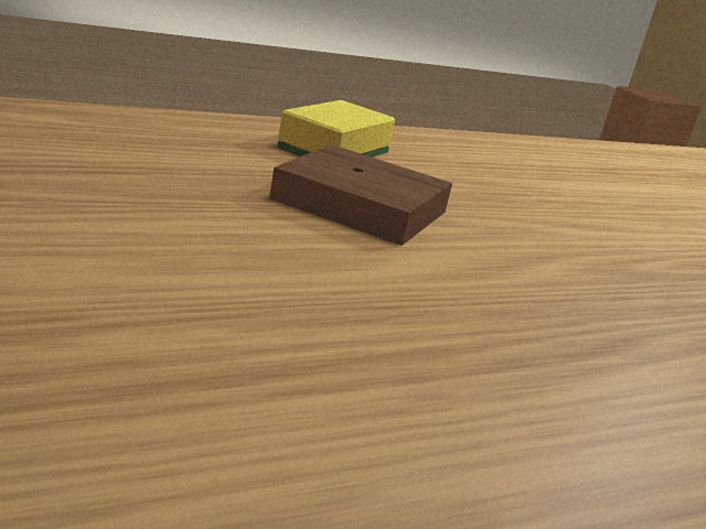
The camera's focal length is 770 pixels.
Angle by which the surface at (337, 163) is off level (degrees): 0 deg
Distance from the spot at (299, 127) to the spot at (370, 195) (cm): 15.7 cm
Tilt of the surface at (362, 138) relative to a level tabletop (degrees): 90 deg
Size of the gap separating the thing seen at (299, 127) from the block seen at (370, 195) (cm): 1.5 cm
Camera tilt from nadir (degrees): 66 deg
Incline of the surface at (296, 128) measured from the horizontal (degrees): 90 deg
